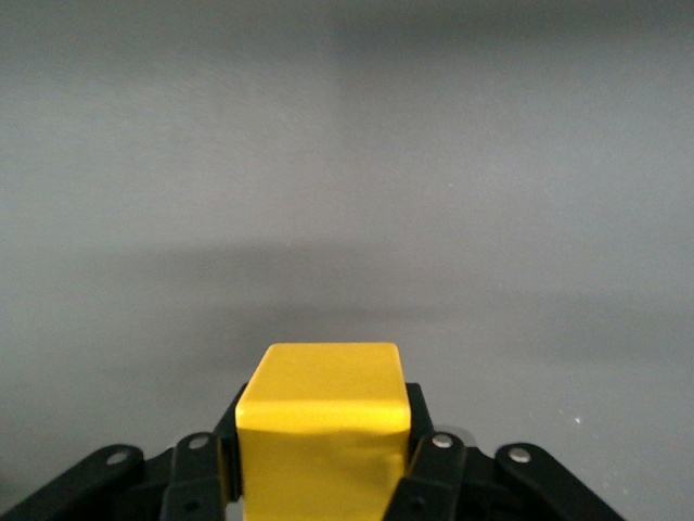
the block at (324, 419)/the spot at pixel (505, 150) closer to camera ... block at (324, 419)
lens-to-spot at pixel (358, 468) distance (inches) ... 5
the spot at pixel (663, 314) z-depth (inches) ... 13
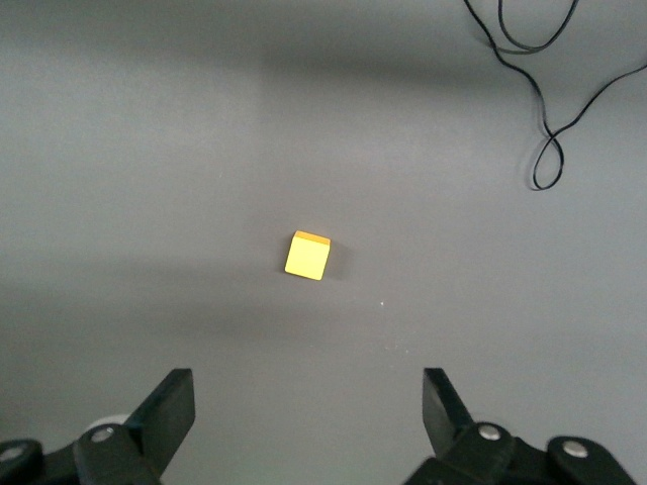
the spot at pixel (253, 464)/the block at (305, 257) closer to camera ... block at (305, 257)
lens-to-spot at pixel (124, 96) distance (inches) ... 21
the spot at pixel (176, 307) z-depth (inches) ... 23
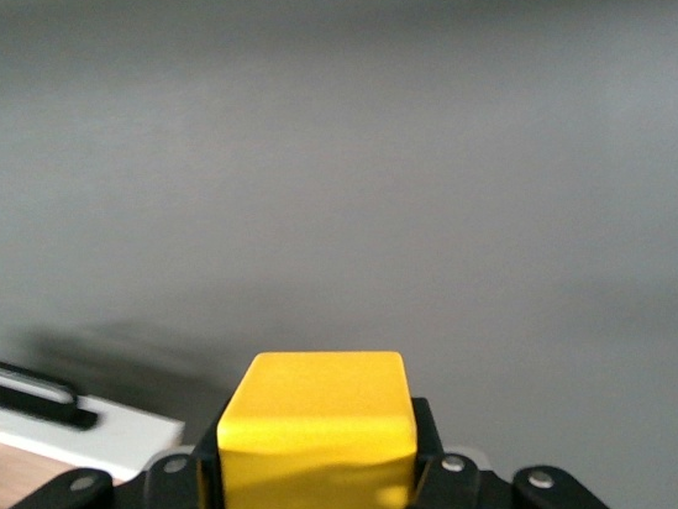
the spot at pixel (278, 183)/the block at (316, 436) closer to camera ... block at (316, 436)
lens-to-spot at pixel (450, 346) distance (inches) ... 21
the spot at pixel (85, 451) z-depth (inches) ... 16
